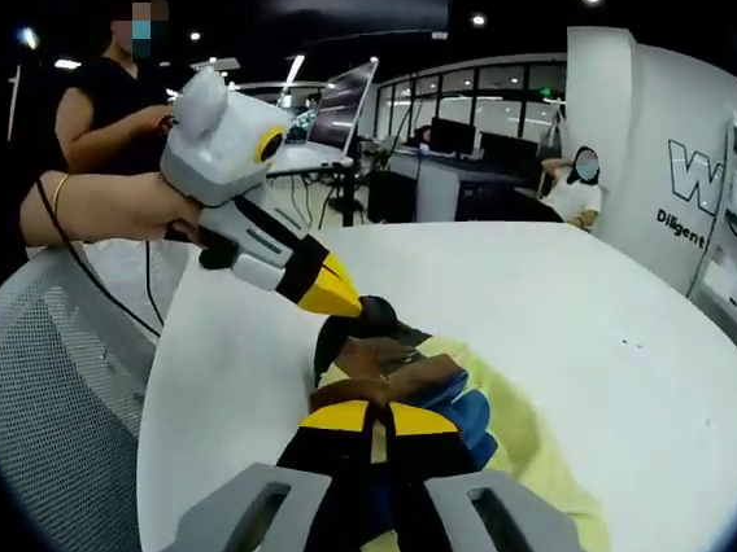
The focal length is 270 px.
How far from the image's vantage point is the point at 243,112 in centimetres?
13.1

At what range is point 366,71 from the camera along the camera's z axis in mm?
488

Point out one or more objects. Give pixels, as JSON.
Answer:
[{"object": "garment", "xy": [463, 430]}]

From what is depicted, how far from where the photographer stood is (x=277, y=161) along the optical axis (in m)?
0.584

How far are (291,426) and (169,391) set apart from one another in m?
0.126

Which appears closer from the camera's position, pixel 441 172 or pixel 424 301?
pixel 424 301

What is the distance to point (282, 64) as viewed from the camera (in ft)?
13.535

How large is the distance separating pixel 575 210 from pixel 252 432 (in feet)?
7.037

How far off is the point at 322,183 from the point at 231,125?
433.3 cm

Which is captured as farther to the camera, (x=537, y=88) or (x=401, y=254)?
(x=537, y=88)

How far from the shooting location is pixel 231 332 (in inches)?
10.67

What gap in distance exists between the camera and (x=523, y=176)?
7.043 feet

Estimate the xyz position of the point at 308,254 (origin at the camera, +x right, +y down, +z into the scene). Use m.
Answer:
(-0.043, -0.015, 0.194)

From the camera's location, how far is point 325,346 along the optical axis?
0.655 ft

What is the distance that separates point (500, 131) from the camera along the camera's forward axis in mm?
3141

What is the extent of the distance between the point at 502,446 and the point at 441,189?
2164mm

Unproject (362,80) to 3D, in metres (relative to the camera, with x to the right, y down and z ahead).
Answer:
(-0.016, -0.436, 0.500)

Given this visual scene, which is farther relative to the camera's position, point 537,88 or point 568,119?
point 537,88
